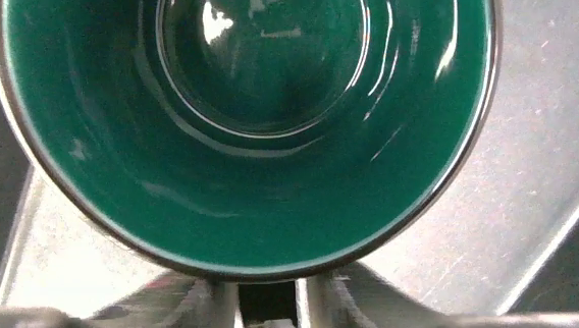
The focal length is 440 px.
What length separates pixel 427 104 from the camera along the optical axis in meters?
0.11

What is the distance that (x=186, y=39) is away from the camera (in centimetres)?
14.0

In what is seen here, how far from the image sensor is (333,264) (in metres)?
0.09

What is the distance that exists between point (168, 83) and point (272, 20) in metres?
0.04

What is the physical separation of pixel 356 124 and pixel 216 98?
4.7cm

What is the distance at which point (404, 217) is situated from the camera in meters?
0.09

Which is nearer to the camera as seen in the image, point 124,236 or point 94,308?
point 124,236

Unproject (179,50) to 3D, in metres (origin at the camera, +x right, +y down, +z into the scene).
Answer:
(-0.035, -0.036, 0.140)

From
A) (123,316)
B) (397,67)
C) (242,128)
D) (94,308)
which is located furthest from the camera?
(94,308)

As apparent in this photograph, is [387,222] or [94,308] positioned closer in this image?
[387,222]

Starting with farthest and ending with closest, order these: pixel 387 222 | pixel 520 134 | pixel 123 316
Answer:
pixel 520 134 → pixel 387 222 → pixel 123 316

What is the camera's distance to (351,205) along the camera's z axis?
4.03 inches

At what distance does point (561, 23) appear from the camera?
0.16m

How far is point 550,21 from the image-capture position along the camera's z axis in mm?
156

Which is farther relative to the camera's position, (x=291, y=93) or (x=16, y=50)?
(x=291, y=93)

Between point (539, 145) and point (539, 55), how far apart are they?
35 millimetres

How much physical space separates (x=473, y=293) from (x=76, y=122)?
0.573ft

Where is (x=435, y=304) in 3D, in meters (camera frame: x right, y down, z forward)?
(0.065, 0.063, 0.196)

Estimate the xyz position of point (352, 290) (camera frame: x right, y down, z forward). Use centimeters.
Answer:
(1.2, 2.5, 8.6)

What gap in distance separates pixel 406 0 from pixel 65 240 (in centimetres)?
16.0

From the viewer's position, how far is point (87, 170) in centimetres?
9.2

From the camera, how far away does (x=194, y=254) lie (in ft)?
0.29

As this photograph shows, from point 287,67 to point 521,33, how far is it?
0.281 ft
